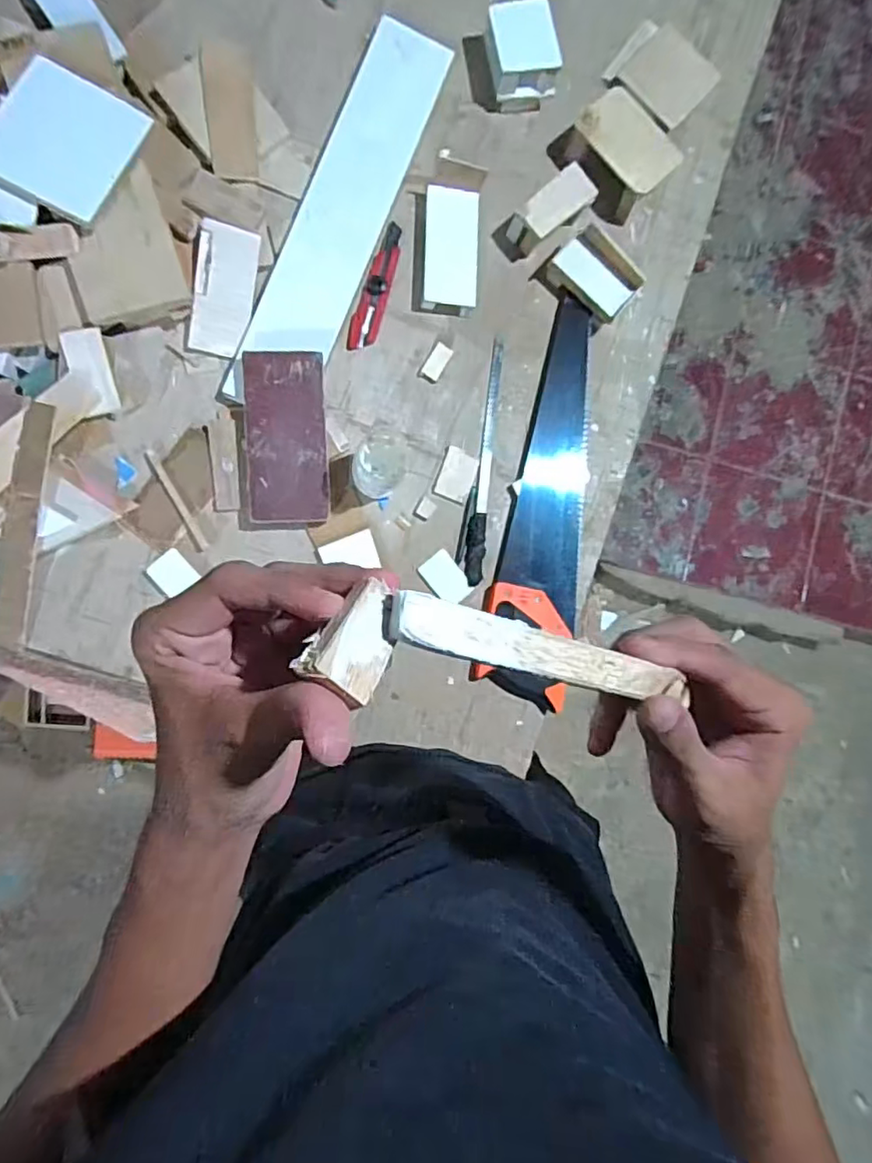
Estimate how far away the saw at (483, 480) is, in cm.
75.1
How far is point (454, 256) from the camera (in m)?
0.735
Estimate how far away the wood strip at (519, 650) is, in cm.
23.8
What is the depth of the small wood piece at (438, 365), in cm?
75.8
